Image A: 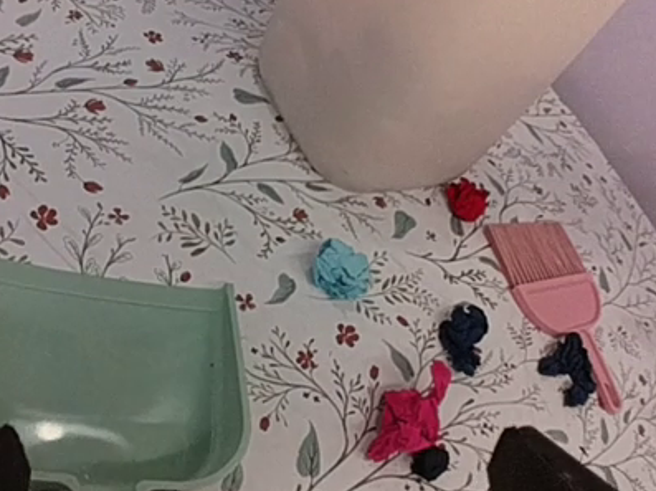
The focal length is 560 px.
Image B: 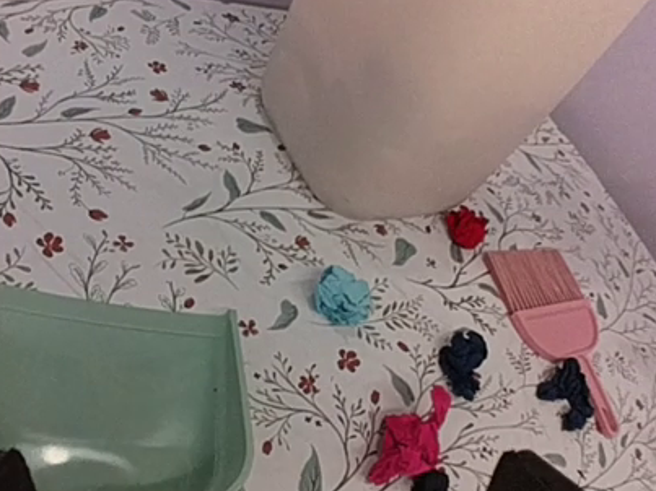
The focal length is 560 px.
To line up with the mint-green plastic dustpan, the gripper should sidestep left.
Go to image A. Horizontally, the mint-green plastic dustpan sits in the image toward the left.
